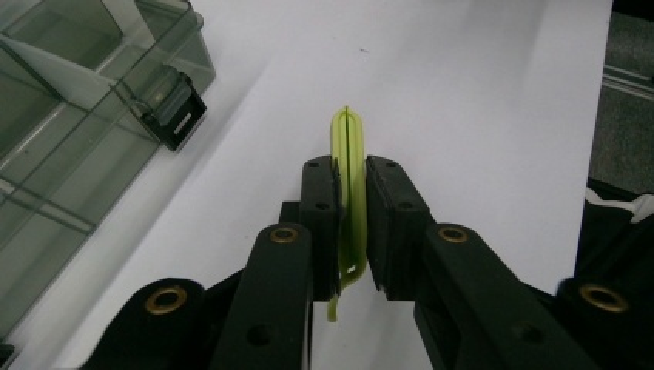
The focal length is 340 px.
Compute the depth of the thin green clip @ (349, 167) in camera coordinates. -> The depth is 0.097 m.
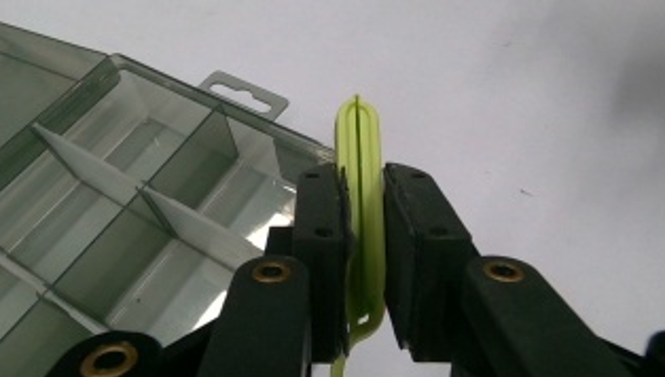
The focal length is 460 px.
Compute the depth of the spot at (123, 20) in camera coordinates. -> The depth is 0.290 m.
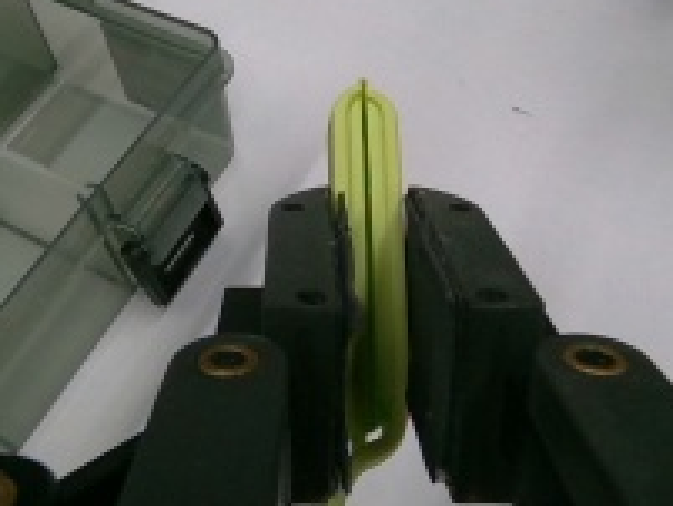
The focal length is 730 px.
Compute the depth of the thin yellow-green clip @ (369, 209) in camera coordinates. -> The depth is 0.098 m.
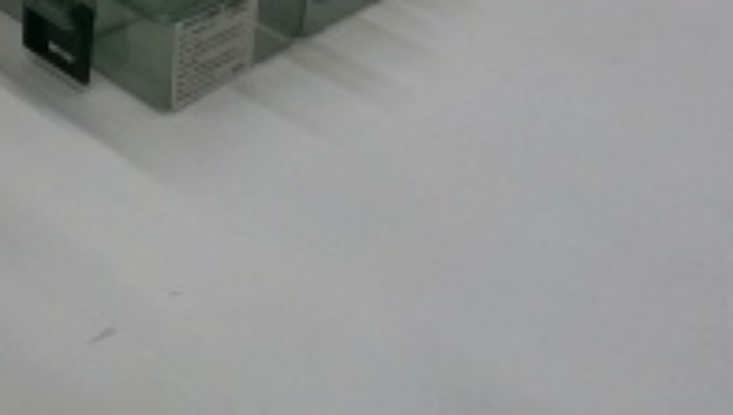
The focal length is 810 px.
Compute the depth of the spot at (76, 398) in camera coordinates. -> The depth is 0.159 m.
